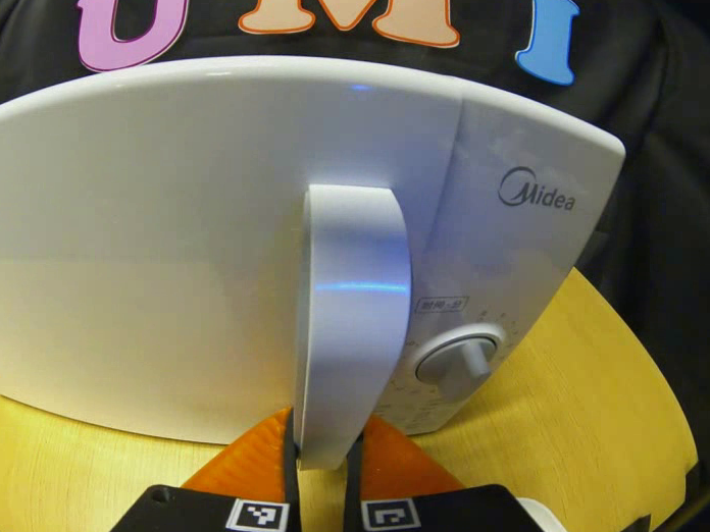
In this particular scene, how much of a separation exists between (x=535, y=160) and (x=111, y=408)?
0.773 ft

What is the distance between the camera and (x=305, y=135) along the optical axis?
2.68 inches

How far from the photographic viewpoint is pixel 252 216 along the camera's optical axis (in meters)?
0.078

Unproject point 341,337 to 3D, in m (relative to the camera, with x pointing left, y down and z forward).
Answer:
(0.003, 0.017, 0.065)

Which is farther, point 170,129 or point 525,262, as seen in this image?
point 525,262

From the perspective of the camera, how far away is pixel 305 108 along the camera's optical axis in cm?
6.4

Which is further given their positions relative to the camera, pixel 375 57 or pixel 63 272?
pixel 375 57

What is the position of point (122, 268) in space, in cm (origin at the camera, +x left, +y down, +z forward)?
(6.9, 0.0, 8.0)

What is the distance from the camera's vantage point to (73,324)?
0.090 meters

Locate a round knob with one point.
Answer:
(461, 360)

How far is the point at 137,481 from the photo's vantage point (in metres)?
0.130

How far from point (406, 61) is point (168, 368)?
532 mm

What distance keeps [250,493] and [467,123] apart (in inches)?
5.10

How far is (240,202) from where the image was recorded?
75 mm

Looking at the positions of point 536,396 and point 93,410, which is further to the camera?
point 536,396

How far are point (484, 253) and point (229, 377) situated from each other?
0.364 ft

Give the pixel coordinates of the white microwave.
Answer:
(160,252)

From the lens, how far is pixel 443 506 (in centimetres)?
6.1

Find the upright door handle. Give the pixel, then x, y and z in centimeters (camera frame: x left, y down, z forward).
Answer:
(354, 313), at (0.0, 1.1, 6.4)

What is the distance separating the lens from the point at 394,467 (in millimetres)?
90
